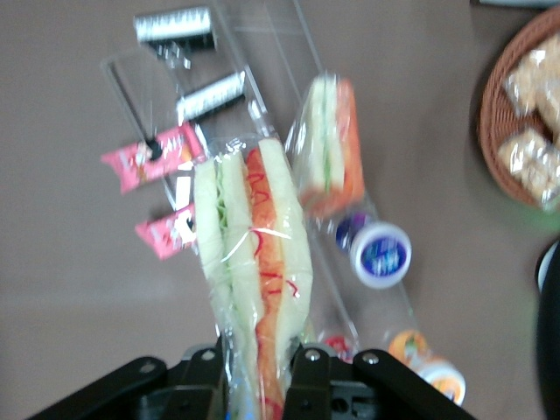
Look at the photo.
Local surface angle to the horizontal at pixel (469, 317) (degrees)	0
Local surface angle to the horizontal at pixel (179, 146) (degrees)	8
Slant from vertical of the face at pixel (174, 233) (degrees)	89
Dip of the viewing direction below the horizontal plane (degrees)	77
